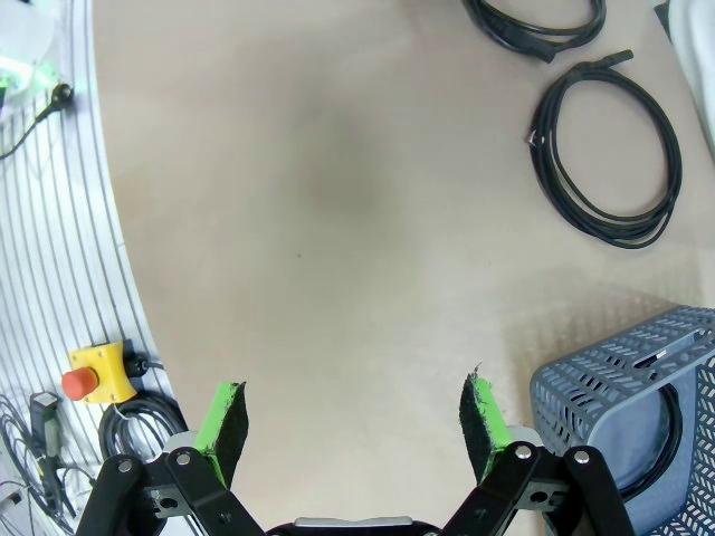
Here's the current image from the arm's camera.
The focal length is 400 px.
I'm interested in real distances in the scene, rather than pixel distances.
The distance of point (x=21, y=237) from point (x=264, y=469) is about 52.0 cm.
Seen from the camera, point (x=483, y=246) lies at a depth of 31.4 cm.
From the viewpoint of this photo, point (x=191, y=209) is 31.9 cm away.
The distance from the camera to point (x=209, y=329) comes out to 32.6 cm.
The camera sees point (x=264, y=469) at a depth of 33.4 cm.
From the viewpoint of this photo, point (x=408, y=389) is 32.4 cm away.
